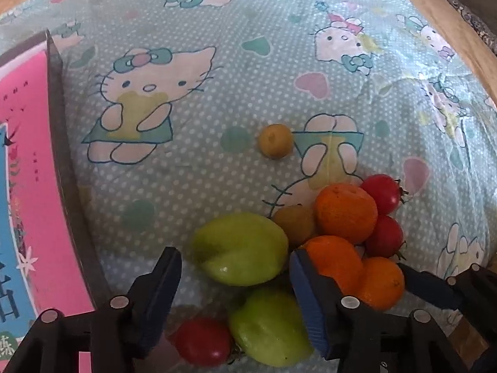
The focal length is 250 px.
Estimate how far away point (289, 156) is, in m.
0.17
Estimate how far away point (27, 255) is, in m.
0.11
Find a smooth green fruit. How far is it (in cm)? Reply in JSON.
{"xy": [239, 248], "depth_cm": 11.9}
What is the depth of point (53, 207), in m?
0.13
